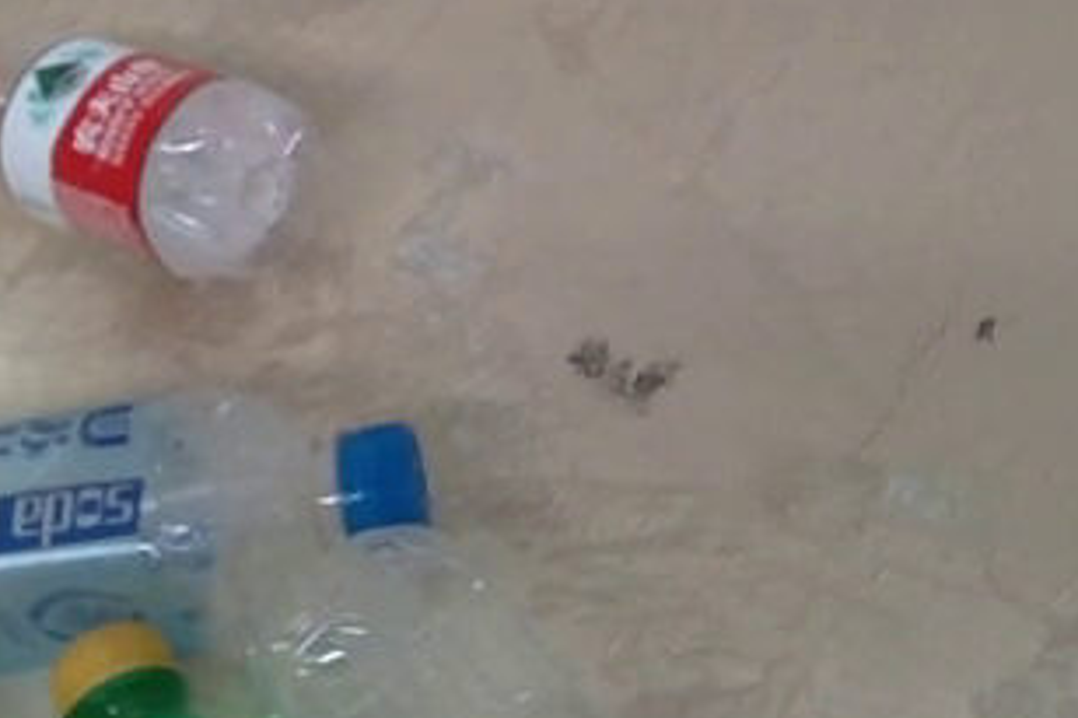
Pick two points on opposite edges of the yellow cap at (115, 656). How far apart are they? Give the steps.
Real span: about 2.7 cm
Edge pixels: (52, 684), (158, 637)
Apparent span = sqrt((158 - 52)^2 + (684 - 637)^2) = 116 px
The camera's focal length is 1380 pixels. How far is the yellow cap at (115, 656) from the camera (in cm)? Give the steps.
Distance from the camera = focal length * real span / apparent span = 1380 * 2.7 / 116 = 32.1 cm
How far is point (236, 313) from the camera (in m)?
0.435
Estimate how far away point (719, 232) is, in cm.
41.5
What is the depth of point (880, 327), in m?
0.384
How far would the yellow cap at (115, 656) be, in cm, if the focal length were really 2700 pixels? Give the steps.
Distance from the camera = focal length * real span / apparent span = 2700 * 2.7 / 116 = 62.8 cm
